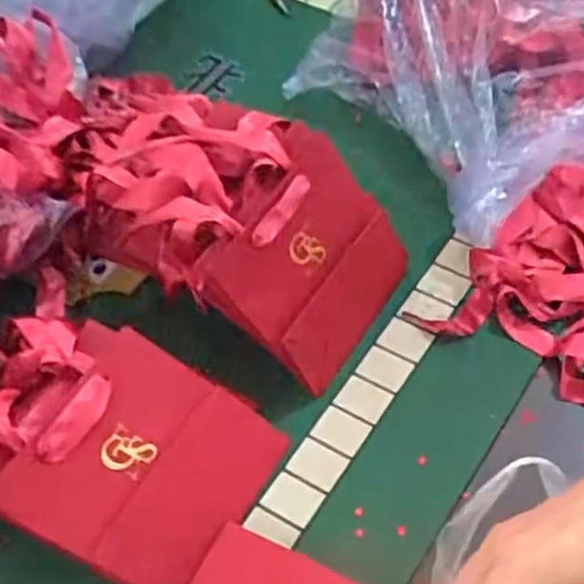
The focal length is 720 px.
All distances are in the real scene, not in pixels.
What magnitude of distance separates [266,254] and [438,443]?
0.587 feet

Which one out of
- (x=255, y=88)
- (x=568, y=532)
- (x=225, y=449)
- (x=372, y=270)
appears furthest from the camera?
(x=255, y=88)

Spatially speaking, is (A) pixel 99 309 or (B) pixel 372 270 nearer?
(B) pixel 372 270

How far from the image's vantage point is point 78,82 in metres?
0.70

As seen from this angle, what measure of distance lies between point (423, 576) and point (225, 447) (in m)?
0.17

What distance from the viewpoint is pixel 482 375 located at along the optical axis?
532 millimetres

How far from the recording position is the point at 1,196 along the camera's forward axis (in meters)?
0.60

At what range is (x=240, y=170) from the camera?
556 mm

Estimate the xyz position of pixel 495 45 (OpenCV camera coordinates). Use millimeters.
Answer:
(163, -192, 582)

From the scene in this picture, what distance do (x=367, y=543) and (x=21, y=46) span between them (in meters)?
0.48

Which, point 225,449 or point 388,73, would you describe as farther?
point 388,73

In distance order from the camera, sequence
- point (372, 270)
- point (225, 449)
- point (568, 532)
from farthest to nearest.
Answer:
point (372, 270), point (225, 449), point (568, 532)

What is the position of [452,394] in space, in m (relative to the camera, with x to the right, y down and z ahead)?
(0.121, 0.076, 0.529)

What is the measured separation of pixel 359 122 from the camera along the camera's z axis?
69.6 centimetres

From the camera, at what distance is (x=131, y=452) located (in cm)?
50.1

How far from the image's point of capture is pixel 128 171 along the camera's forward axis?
566 mm

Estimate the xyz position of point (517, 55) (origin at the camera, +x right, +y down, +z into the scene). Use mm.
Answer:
(187, -192, 602)

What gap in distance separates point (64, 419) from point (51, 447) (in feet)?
0.06

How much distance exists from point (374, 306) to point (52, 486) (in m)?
0.26

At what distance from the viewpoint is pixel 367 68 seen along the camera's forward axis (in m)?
0.69

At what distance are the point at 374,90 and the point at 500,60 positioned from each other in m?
0.13

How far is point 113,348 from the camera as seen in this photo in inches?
20.59

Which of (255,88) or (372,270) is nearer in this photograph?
(372,270)
